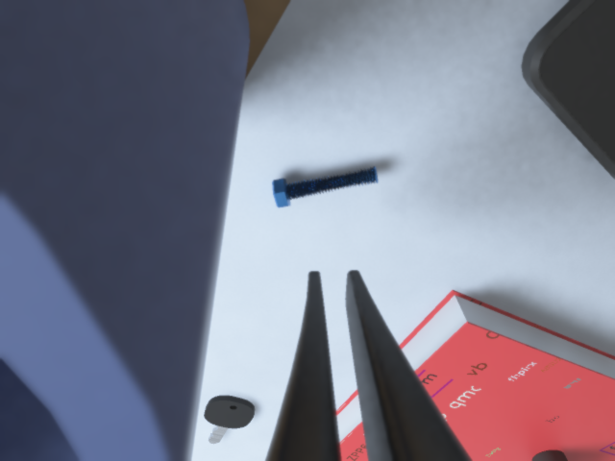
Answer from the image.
Q: By how much should the gripper move forward to bring its tips level with the bolt? Use a full sentence.
A: Along the gripper's pointing direction, the bolt lies ahead of the fingertips by 0.031 m.
Q: By how much should the gripper move forward to bring its tips level with the book? Use a full sentence.
A: Along the gripper's pointing direction, the book lies ahead of the fingertips by 0.020 m.
Q: By how much should the gripper move forward to bring its tips level with the key? Use a full sentence.
A: Along the gripper's pointing direction, the key lies ahead of the fingertips by 0.041 m.
Q: By how much should the gripper move forward to bring its tips level with the spot at (355, 181)? Use a full sentence.
A: Along the gripper's pointing direction, the spot at (355, 181) lies ahead of the fingertips by 0.030 m.
Q: By how much should the gripper move forward to bring its tips level with the spot at (334, 321)? Use a full sentence.
A: Along the gripper's pointing direction, the spot at (334, 321) lies ahead of the fingertips by 0.040 m.
Q: By how much should the gripper move forward to bring its tips level with the spot at (442, 186)? Use a full sentence.
A: Along the gripper's pointing direction, the spot at (442, 186) lies ahead of the fingertips by 0.037 m.
Q: Is the cup at a distance of less than 0.07 m from the tips of the gripper fingers?
A: No.
Q: Horizontal alignment with the book requires moving which way, left or right? Use a full sentence.
A: In this image, the book sits on the gripper's right.
